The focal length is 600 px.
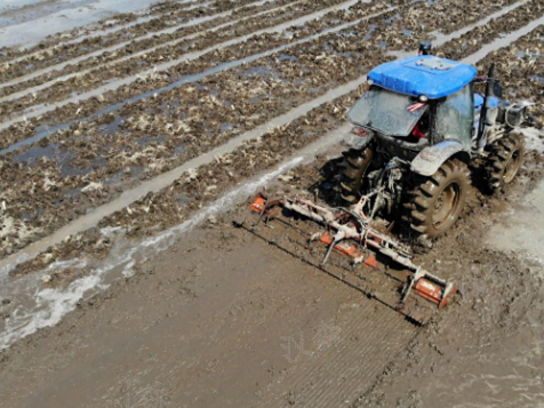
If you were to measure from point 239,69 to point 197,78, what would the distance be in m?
0.98

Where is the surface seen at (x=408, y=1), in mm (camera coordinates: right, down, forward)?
(4264, -6315, 18775)

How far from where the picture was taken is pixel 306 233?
7603 millimetres

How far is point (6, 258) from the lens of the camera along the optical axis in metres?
8.03

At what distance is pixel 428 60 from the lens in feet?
24.4

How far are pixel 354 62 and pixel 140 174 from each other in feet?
21.3

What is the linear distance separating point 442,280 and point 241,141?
5.38 meters

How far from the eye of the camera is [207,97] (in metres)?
12.3

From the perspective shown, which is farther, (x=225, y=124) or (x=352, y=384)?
(x=225, y=124)

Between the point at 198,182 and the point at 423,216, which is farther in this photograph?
the point at 198,182

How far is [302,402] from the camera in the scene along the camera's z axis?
553 centimetres

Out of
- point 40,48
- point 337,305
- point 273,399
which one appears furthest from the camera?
point 40,48

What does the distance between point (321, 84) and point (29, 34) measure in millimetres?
8318

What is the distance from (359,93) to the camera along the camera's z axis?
12.6 meters

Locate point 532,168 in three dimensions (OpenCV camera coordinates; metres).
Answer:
(4.19, -0.59, 9.31)

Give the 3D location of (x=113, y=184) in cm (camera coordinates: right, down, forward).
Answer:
(-235, -28, 959)

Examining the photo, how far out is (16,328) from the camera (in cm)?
679

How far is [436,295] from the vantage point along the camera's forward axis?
20.9 ft

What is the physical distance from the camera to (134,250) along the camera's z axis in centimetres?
796

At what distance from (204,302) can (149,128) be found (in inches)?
205

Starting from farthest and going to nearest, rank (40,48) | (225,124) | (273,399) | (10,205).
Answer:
(40,48), (225,124), (10,205), (273,399)

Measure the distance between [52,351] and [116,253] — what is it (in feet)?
5.93

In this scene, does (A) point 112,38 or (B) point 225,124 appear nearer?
(B) point 225,124
